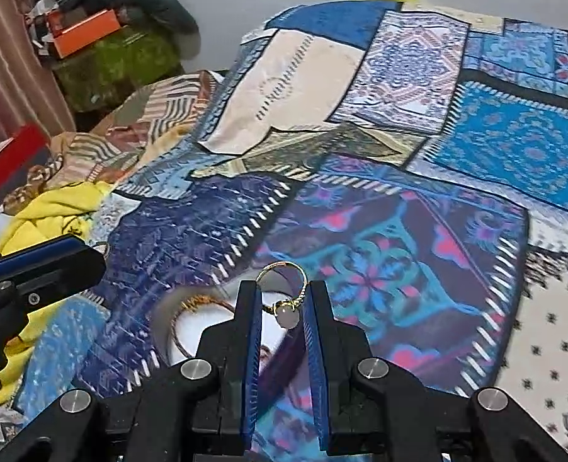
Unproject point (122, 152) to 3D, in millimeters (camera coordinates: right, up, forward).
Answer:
(-412, 196, 918)

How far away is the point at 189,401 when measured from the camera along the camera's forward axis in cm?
7.2

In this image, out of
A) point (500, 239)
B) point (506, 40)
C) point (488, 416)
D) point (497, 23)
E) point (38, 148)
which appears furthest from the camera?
point (38, 148)

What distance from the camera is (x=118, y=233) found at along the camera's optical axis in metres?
0.412

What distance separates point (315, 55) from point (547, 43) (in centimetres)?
42.4

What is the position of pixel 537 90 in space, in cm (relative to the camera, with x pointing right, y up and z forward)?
(39.8, 20.9, 48.4)

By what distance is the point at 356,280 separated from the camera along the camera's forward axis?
0.887 ft

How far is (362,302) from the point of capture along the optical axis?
0.259 meters

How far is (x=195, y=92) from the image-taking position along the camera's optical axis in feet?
3.322

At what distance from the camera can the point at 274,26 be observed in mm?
667

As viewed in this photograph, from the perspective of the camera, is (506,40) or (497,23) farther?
(497,23)

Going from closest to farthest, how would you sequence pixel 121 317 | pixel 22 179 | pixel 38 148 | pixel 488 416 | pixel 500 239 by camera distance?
pixel 488 416 → pixel 500 239 → pixel 121 317 → pixel 22 179 → pixel 38 148

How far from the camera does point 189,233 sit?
340 millimetres

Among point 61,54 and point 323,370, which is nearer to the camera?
point 323,370

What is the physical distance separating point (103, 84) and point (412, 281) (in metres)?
1.593

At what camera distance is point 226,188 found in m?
0.362

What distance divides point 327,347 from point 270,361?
145 millimetres

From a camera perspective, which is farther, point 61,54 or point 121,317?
point 61,54

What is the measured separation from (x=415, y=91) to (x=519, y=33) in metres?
0.266

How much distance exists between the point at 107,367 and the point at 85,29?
1.481 metres

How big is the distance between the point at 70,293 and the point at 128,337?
0.158 metres

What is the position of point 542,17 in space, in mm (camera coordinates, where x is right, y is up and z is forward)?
(910, 711, 977)

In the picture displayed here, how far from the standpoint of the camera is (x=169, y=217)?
37.2 centimetres
